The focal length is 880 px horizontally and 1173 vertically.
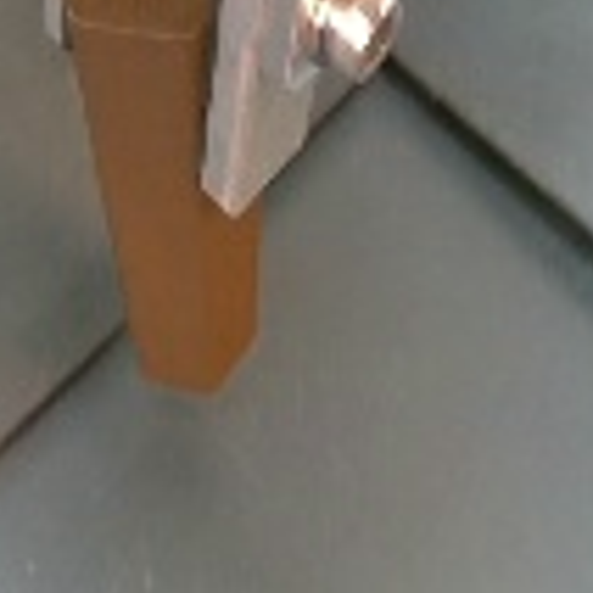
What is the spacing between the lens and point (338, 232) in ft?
0.88

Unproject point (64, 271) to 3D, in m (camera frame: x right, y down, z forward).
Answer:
(-0.060, -0.005, 0.221)

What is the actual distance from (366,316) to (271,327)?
2.7 centimetres

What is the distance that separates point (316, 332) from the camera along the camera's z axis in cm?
25.3

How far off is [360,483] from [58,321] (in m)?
0.08

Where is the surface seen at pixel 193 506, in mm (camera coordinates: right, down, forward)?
(-26, 40, 224)

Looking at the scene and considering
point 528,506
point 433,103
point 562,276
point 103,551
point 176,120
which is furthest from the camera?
point 433,103

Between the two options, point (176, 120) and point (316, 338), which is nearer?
point (176, 120)

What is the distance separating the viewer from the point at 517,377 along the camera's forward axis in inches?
10.16

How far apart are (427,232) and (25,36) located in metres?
0.13

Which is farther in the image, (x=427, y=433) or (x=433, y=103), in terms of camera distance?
(x=433, y=103)

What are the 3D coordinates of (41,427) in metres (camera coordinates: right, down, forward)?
(-0.067, 0.026, 0.225)

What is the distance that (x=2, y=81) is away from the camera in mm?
205

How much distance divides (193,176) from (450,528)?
0.398ft

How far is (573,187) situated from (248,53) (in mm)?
174

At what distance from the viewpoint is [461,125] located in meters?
0.30

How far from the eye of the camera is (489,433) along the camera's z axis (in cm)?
24.9

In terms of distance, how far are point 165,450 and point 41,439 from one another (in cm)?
3.2

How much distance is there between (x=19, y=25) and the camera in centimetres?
20.7

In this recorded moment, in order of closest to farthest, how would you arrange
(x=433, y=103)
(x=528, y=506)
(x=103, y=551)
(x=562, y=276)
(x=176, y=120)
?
(x=176, y=120) < (x=103, y=551) < (x=528, y=506) < (x=562, y=276) < (x=433, y=103)

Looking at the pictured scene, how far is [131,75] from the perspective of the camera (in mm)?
129

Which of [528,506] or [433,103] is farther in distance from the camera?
[433,103]

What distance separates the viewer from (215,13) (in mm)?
125
